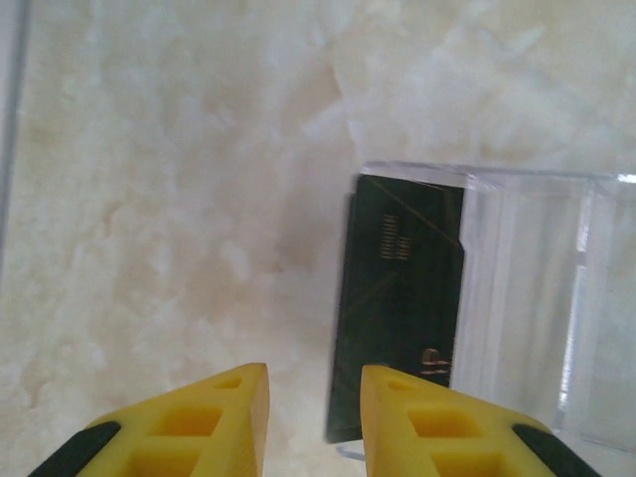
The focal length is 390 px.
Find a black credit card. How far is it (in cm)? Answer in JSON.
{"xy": [397, 318], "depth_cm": 13.0}
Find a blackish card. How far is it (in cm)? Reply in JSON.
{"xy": [402, 298], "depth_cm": 13.0}
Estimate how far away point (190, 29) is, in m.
0.23
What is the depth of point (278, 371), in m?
0.22
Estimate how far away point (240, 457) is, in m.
0.06
